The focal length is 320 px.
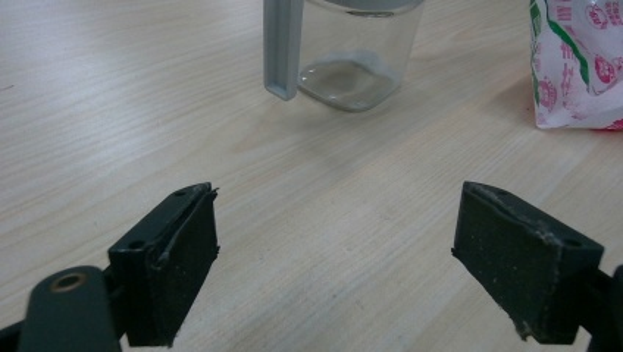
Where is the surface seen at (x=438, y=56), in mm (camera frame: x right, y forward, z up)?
(109, 272, 103)

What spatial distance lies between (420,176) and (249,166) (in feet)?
0.314

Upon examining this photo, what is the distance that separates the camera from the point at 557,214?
166mm

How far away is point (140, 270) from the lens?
62 millimetres

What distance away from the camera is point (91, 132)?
186 mm

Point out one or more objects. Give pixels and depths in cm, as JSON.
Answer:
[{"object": "jug", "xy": [353, 59], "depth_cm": 19.8}]

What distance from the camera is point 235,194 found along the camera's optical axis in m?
0.163

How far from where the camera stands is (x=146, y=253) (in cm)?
6.1

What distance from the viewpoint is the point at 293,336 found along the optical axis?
120 mm

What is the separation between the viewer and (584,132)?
21.3 centimetres

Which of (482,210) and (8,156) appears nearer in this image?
(482,210)

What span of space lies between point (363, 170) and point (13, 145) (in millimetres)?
194

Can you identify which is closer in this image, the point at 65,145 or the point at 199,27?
the point at 65,145

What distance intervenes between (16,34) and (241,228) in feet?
0.860

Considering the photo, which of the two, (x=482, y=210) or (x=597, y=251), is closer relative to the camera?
(x=597, y=251)

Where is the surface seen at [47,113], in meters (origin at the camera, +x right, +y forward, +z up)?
(-0.162, 0.194, 0.038)

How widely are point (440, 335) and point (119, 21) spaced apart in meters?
0.333

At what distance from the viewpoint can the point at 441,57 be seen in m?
0.271
